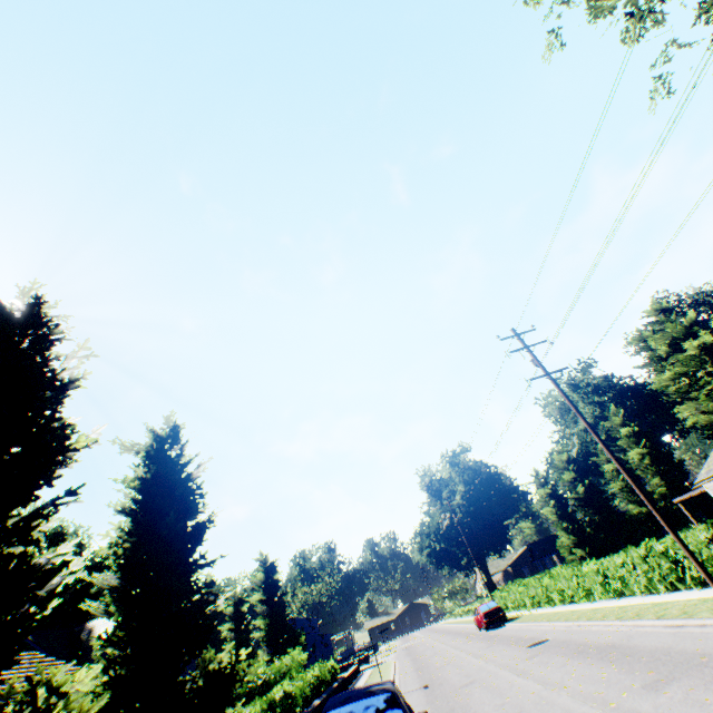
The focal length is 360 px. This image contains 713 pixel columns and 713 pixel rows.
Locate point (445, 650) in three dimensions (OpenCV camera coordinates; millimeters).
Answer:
(6440, 21345, 25922)

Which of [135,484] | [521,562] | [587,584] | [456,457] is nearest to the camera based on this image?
[135,484]

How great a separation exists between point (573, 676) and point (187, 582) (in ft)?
34.8

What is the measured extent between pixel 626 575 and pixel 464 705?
12.9m

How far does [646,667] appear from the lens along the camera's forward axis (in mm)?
7980

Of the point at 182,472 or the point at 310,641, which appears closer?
the point at 182,472

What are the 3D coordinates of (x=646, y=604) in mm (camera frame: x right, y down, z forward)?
(11276, 9631, 13852)

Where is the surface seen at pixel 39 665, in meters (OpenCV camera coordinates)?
(-5.37, 5.23, 6.04)

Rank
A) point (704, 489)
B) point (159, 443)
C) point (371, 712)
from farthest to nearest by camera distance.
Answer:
point (704, 489)
point (159, 443)
point (371, 712)

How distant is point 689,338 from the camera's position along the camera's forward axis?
44.0 meters

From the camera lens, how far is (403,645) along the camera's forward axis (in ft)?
162

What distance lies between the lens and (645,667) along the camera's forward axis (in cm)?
800

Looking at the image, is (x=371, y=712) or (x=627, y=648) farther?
(x=627, y=648)

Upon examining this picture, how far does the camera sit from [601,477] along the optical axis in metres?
56.9

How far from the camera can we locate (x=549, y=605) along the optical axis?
26.1 m

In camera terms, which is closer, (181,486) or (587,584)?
(181,486)

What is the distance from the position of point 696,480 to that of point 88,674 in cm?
2996

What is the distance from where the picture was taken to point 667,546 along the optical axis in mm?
13727

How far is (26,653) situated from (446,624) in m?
65.6

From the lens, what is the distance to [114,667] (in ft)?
26.3

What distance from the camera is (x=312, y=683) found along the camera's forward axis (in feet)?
60.7

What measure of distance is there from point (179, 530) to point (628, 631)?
580 inches

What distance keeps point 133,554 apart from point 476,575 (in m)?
86.1
